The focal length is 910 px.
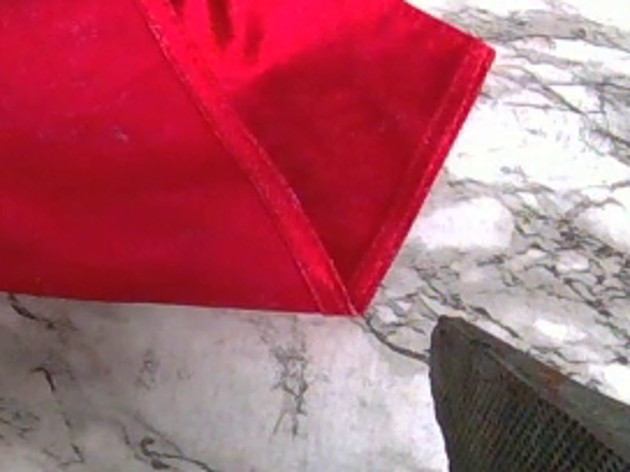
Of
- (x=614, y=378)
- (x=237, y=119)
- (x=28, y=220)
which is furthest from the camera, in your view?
(x=614, y=378)

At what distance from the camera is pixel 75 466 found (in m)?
0.21

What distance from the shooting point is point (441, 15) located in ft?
1.05

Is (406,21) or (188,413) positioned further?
(406,21)

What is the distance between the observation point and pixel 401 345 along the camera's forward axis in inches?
9.66

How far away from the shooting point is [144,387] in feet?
0.74

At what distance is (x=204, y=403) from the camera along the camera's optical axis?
22.6 centimetres

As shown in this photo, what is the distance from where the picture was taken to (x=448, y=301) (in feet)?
0.84

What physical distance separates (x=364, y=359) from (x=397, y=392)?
1.2 centimetres

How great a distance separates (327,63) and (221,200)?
0.297 ft

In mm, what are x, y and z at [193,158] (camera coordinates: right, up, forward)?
(-30, 19, 221)

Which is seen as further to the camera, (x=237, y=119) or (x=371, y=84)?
(x=371, y=84)

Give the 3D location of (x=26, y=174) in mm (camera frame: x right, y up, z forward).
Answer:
(-69, 15, 209)

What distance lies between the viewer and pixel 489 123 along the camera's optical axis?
0.970 feet

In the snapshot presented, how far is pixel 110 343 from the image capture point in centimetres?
23.0

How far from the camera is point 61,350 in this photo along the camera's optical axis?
227 mm

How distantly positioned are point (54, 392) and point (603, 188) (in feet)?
0.57

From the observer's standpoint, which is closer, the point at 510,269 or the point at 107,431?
the point at 107,431

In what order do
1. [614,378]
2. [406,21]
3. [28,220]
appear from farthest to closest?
1. [406,21]
2. [614,378]
3. [28,220]

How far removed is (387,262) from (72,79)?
0.327 feet

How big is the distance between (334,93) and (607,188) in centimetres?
8.7

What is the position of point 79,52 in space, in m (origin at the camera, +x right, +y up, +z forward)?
(-0.058, 0.045, 0.217)

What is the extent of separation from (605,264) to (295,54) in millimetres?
112
